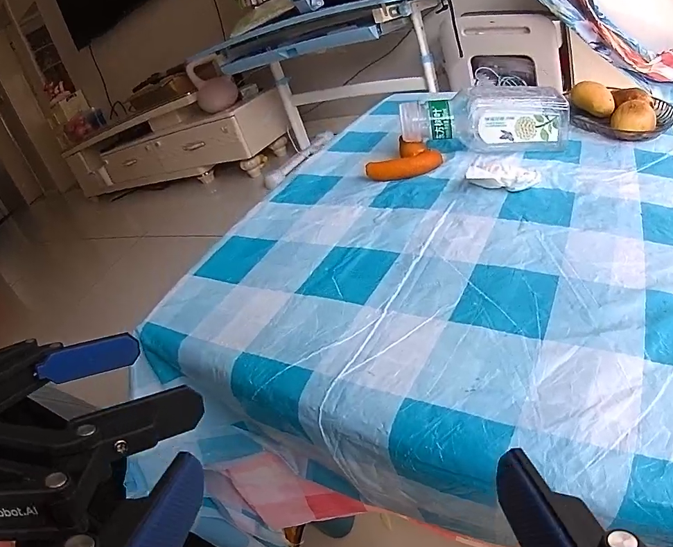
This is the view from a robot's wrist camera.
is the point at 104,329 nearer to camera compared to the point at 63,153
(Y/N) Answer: Y
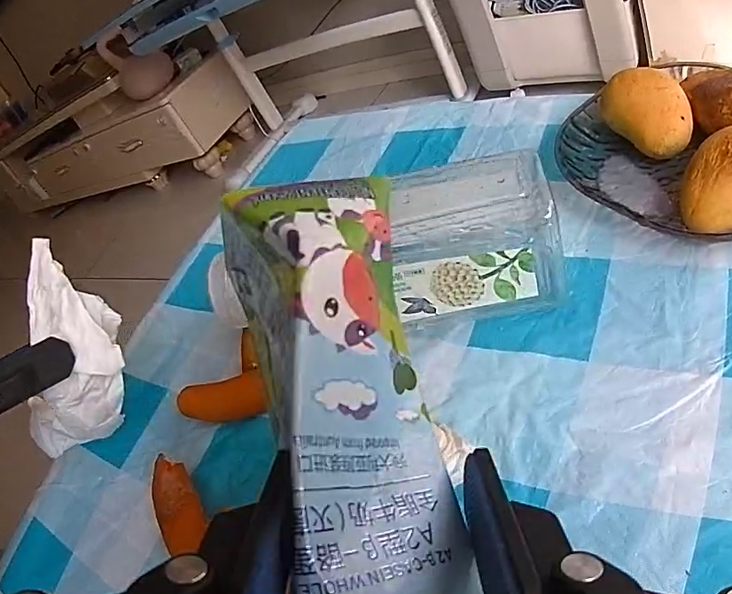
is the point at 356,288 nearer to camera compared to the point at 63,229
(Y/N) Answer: Y
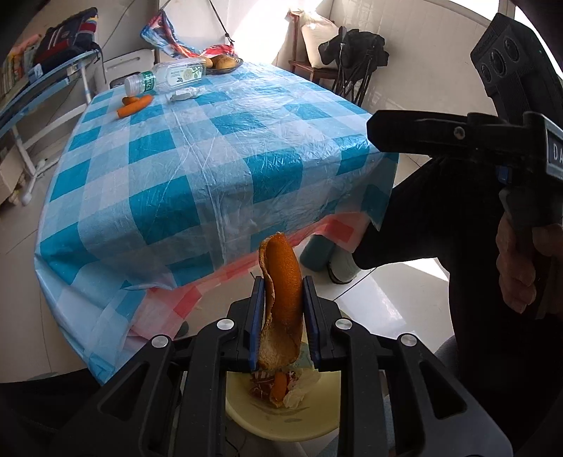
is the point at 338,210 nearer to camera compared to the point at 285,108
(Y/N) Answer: N
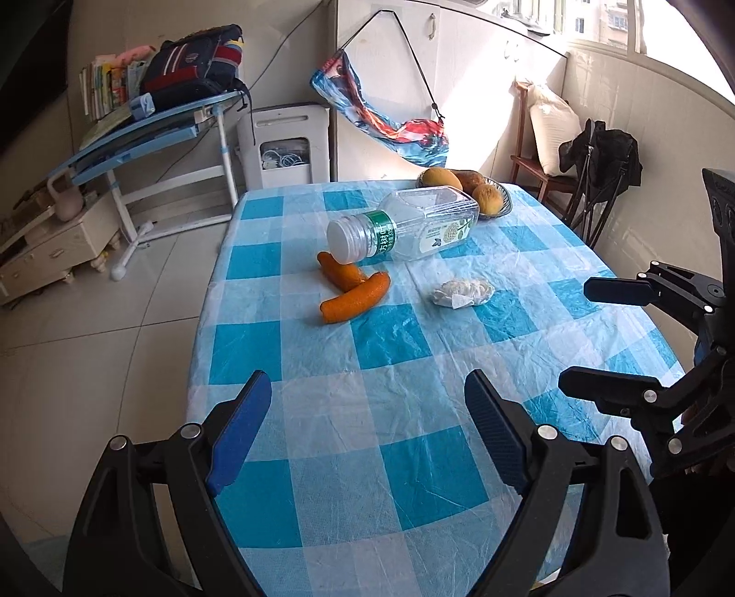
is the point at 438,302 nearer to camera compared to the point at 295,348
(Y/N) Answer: N
